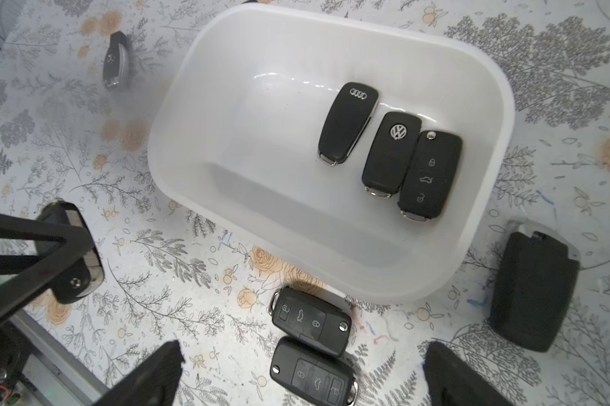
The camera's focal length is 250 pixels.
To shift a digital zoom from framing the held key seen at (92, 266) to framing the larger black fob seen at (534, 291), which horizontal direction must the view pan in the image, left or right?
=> right
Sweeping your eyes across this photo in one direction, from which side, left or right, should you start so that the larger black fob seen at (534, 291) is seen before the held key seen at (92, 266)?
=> right
